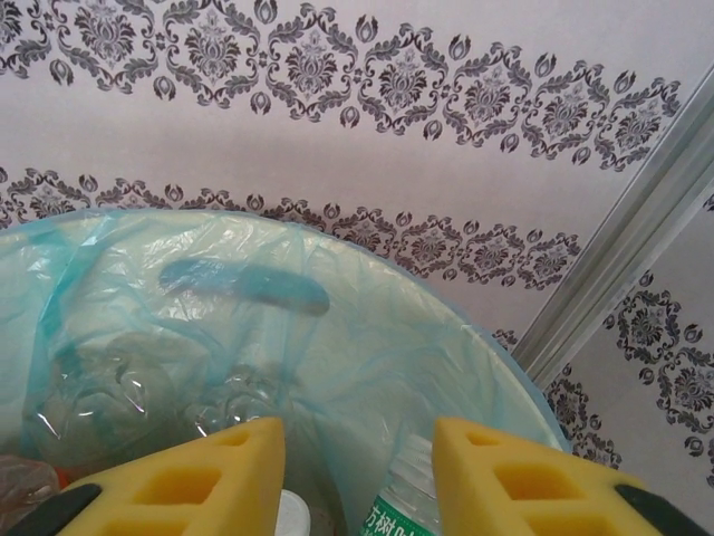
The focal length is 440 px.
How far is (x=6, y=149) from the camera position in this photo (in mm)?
293

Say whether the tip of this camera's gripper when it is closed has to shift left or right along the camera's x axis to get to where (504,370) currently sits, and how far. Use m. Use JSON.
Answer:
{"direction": "right", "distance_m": 0.058}

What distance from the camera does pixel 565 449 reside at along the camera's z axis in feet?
0.498

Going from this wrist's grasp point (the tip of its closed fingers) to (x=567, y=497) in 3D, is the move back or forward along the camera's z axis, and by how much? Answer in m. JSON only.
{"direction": "back", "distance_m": 0.028}

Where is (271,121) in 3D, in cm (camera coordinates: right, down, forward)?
(-5.8, -10.3, 29.6)

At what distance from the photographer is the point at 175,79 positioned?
10.76 inches

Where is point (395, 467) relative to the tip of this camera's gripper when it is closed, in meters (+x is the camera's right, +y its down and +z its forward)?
(0.016, 0.048, 0.094)

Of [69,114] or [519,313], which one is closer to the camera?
[69,114]

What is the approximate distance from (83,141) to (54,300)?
0.497 feet

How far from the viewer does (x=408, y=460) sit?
18.7cm

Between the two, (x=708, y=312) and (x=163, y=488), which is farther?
(x=708, y=312)

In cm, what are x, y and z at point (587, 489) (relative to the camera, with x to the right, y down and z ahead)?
(3.3, 3.1, 6.2)

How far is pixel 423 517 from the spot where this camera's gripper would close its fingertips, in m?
0.096

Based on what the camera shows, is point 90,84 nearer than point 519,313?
Yes

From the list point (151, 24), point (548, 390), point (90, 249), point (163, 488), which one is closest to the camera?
point (163, 488)

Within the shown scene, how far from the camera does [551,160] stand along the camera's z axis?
333 millimetres

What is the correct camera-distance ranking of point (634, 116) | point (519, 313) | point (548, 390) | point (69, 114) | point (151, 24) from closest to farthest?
point (151, 24) → point (69, 114) → point (634, 116) → point (519, 313) → point (548, 390)

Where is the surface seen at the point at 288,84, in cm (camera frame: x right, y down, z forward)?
(-4.4, -12.1, 28.1)

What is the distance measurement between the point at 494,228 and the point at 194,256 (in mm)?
255

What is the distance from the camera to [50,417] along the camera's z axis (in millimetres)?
203

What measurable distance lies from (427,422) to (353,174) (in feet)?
0.636

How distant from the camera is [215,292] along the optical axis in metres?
0.230

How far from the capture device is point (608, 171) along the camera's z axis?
0.343m

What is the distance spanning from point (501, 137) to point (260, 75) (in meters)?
0.173

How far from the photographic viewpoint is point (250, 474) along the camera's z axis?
0.222 ft

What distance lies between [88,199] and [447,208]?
276mm

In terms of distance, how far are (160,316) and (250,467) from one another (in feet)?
0.591
